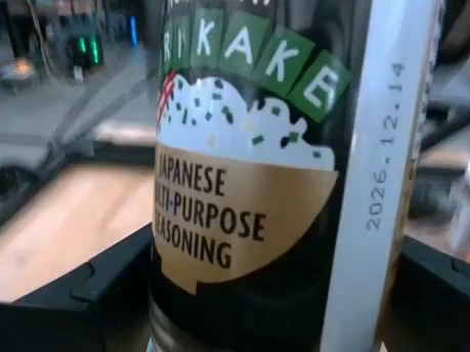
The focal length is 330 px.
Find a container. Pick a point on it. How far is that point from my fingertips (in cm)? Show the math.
Where the fingertips would meet: pixel (254, 229), depth ≈ 11.0 cm
Container: pixel (297, 60), depth ≈ 5.5 cm
Ahead = object depth - fingertip depth = 5.5 - 11.0 = -5.5 cm
Right of the fingertips ≈ 0.2 cm
Down from the fingertips ≈ -3.7 cm
Distance = sqrt(ahead^2 + right^2 + down^2) = sqrt((-5.5)^2 + 0.2^2 + (-3.7)^2) = 6.6 cm
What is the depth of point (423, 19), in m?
0.054
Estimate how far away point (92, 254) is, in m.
0.373
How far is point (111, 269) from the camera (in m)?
0.071
